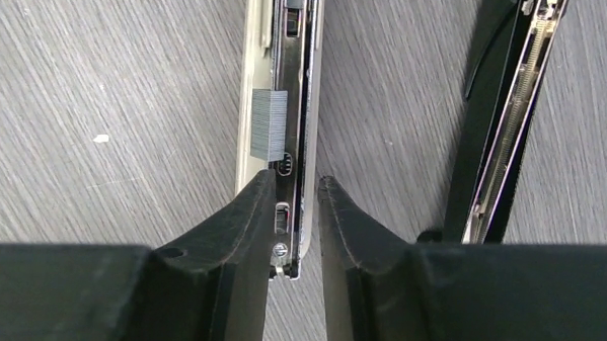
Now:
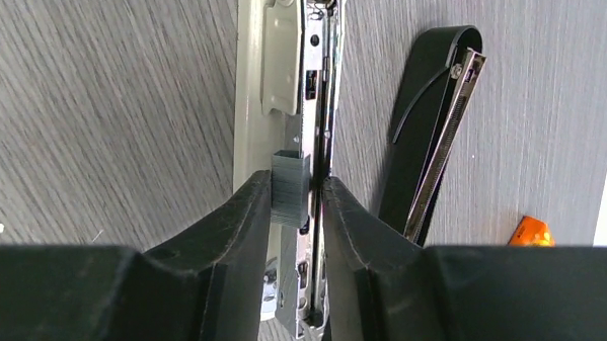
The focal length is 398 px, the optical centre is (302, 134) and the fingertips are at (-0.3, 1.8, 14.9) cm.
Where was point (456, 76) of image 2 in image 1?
[529, 13]
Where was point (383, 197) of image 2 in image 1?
[456, 160]
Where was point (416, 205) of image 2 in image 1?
[490, 168]
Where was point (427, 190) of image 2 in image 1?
[503, 150]
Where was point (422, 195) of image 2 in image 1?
[496, 156]
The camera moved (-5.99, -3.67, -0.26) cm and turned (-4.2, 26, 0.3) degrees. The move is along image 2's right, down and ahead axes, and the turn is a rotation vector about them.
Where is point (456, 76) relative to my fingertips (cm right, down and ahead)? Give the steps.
Match in image 1: (529, 13)
Lens distortion: small
Corrected for the turn = (529, 13) rotated by (4.2, -26, -0.3) degrees = (330, -2)
Parallax in x = 330 − 456 = -126 px
Pixels from centre = 330 − 302 = 28 px
Depth = (focal length × move right − pixels from centre × move ahead) / parallax = (398 × (-5.99) − 28 × (-0.26)) / (-126) = (-2384.02 − (-7.28)) / (-126) = -2376.74 / (-126) = 18.9 cm
Right of the camera = (x − centre x) × depth / focal length = (456 − 302) × 18.9 / 398 = 7.3 cm
Down from the camera = (y − centre y) × depth / focal length = (76 − 134) × 18.9 / 398 = -2.8 cm
From the fingertips = (right, down, depth) − fingertips = (7.3, -2.8, 18.9) − (-0.3, 1.8, 14.9) = (7.6, -4.6, 4.0) cm
Between the fingers? no
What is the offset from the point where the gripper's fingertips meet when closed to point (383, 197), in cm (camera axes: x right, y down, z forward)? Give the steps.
Match in image 1: (456, 160)
Lens distortion: small
Corrected for the turn = (456, 160) rotated by (4.2, -26, -0.3) degrees = (268, 129)
Parallax in x = 268 − 383 = -115 px
Pixels from centre = 268 − 302 = -34 px
Depth = (focal length × move right − pixels from centre × move ahead) / parallax = (398 × (-5.99) − (-34) × (-0.26)) / (-115) = (-2384.02 − 8.84) / (-115) = -2392.86 / (-115) = 20.8 cm
Right of the camera = (x − centre x) × depth / focal length = (383 − 302) × 20.8 / 398 = 4.2 cm
Down from the camera = (y − centre y) × depth / focal length = (197 − 134) × 20.8 / 398 = 3.3 cm
From the fingertips = (right, down, depth) − fingertips = (4.2, 3.3, 20.8) − (-0.3, 1.8, 14.9) = (4.5, 1.5, 5.9) cm
Between the fingers? no
